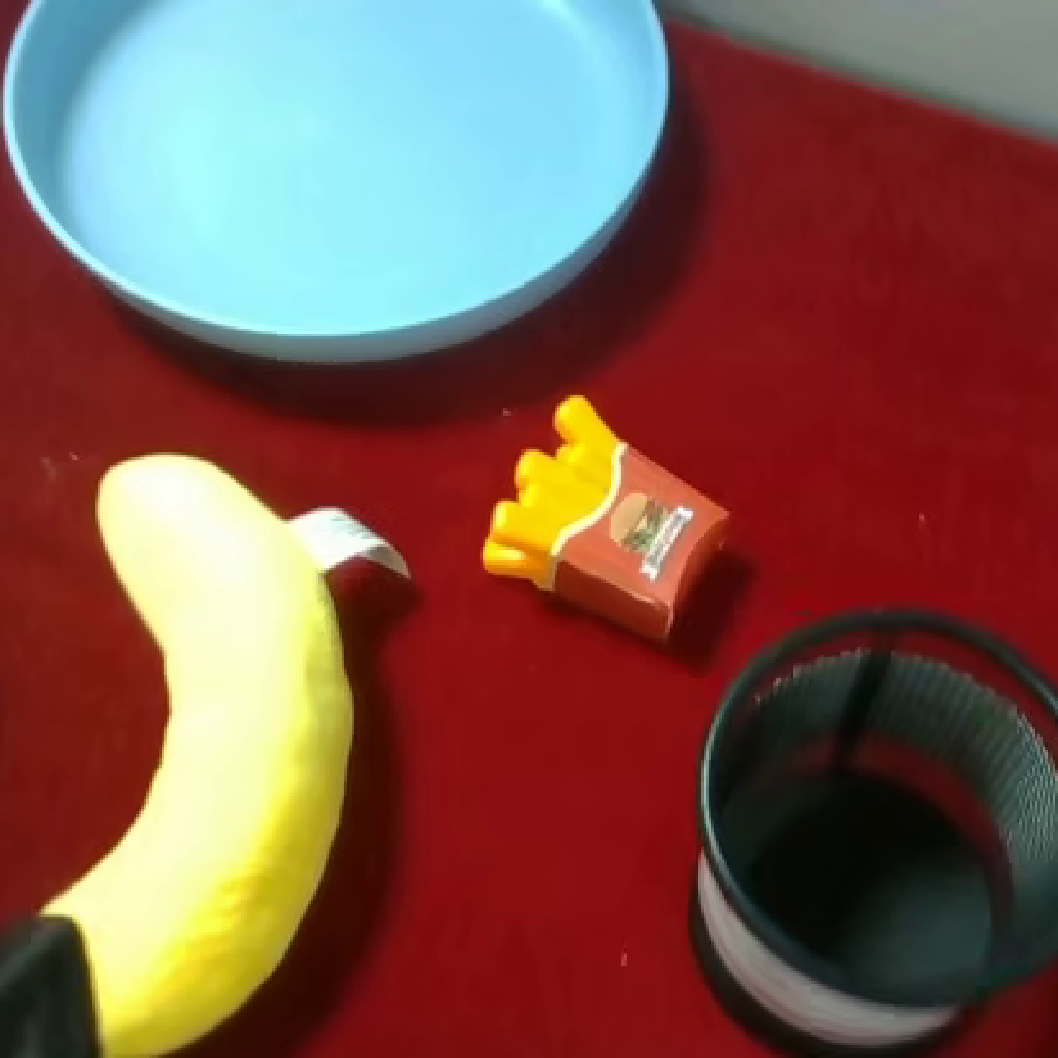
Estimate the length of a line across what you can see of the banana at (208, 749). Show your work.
Actual size ≈ 15.3 cm
Opposite edges: (171, 1051), (241, 485)
Size in pixels = √((241 - 171)² + (1051 - 485)²) = 570 px
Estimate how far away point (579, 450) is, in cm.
44.6
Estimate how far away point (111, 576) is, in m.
0.46
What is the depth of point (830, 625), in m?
0.35
